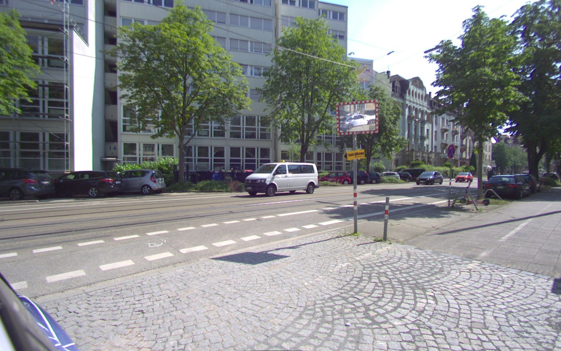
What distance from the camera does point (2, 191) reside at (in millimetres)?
13783

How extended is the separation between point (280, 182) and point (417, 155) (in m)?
49.5

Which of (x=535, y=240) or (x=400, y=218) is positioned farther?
(x=400, y=218)

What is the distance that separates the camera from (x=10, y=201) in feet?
45.0

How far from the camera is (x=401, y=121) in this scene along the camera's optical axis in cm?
1667

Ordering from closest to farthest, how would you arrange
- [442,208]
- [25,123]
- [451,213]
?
[451,213]
[442,208]
[25,123]

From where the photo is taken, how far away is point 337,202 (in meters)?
14.5

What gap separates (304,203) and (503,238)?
848 centimetres

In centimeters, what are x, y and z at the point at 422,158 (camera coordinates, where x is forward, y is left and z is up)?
(5913, -2973, 306)

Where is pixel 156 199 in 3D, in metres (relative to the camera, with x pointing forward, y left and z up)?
(16.78, 6.91, -1.37)

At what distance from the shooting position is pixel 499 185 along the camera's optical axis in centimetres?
1717

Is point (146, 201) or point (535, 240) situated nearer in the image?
point (535, 240)

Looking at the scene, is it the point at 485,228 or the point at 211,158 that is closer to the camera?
the point at 485,228

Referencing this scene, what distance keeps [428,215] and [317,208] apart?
13.4 ft

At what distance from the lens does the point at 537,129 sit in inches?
888

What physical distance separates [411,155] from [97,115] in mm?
51967

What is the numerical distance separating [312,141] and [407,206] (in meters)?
16.3

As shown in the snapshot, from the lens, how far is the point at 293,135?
3430cm

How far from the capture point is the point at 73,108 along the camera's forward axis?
22.1m

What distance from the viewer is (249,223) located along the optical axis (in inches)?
338

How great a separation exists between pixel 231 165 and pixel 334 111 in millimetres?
28513

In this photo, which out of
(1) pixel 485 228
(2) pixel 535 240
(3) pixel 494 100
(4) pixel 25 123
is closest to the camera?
(2) pixel 535 240

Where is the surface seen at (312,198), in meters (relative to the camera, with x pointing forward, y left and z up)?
(16.64, -2.08, -1.33)
